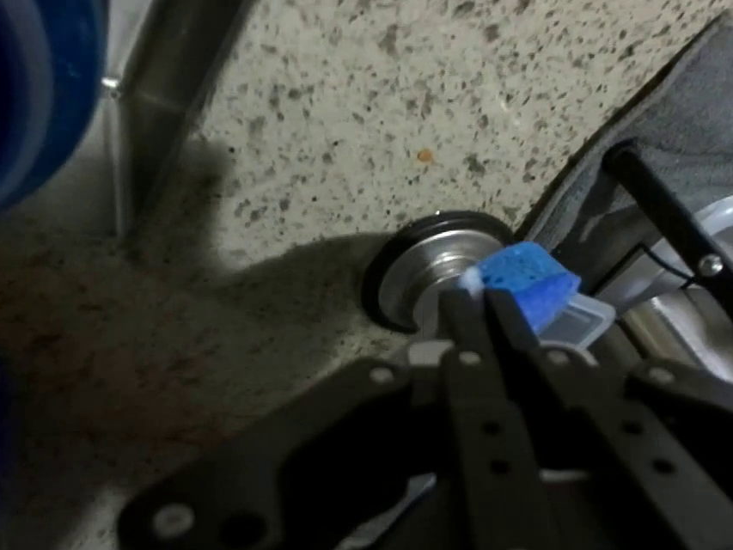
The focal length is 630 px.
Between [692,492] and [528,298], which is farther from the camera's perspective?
[528,298]

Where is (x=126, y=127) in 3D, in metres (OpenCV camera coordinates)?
(-0.086, -0.053, 0.226)

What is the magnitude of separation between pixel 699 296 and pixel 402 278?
0.450 ft

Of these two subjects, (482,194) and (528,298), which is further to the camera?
(482,194)

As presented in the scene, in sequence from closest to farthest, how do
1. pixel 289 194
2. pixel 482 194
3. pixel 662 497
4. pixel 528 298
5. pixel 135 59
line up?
pixel 662 497, pixel 528 298, pixel 135 59, pixel 289 194, pixel 482 194

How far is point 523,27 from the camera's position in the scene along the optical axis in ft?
0.80

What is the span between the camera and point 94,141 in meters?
0.23

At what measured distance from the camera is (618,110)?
287mm

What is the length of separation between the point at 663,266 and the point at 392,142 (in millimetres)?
138

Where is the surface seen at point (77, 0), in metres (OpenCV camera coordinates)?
(-0.052, -0.049, 0.112)

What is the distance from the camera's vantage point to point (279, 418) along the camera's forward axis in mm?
107

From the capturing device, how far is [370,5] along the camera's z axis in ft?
0.72

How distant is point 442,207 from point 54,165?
7.74 inches

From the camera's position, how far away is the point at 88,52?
118mm

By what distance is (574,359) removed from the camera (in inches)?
5.06

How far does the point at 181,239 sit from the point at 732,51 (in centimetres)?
25.1

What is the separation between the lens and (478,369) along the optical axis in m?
0.12

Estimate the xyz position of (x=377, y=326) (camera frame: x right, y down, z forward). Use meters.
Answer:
(0.006, 0.028, 0.347)

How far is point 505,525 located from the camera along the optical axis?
76 millimetres

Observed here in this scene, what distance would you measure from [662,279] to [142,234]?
0.767ft

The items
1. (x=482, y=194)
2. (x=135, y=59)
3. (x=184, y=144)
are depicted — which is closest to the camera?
(x=135, y=59)

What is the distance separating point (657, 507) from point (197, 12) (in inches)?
7.60

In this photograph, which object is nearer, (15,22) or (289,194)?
(15,22)
